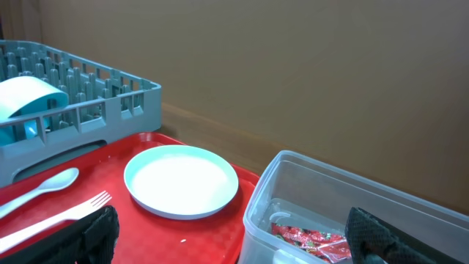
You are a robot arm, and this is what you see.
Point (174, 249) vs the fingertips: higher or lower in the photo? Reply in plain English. In the photo, point (174, 249) appears lower than the fingertips.
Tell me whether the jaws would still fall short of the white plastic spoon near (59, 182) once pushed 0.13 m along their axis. Yes
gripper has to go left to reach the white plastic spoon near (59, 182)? Yes
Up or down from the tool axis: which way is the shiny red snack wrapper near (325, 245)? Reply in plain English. In the gripper frame, pointing straight at the shiny red snack wrapper near (325, 245) requires the gripper to move down.
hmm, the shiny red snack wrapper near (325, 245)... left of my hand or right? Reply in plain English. To center on the shiny red snack wrapper near (325, 245), the arm must translate right.
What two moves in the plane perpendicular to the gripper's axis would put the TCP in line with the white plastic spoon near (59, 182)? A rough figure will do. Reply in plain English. The in-plane displacement from the gripper axis to the white plastic spoon near (59, 182) amounts to 25 cm left and 13 cm down.
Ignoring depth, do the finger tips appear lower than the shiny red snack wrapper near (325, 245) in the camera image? No.
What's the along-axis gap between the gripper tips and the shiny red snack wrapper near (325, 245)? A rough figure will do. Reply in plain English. Depth-wise, along the approach, the shiny red snack wrapper near (325, 245) lies in front of the fingers by 16 cm.
